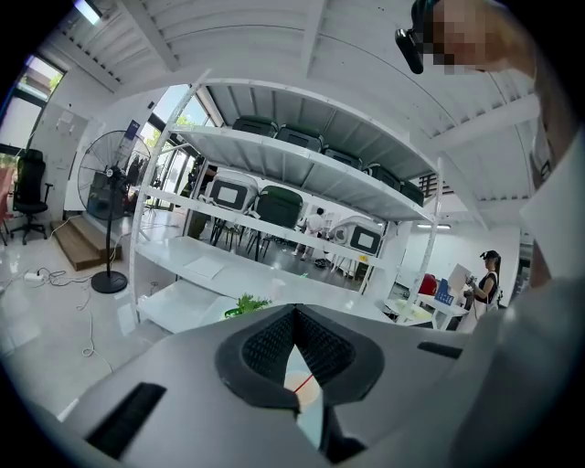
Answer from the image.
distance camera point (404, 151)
78.3cm.
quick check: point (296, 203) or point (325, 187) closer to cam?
Point (296, 203).
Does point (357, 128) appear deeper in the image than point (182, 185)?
No.
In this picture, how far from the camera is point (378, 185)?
69.0cm.
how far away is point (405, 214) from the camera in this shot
90.1cm.
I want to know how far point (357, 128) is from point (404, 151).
40.4cm.
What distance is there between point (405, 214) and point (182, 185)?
648.6cm.
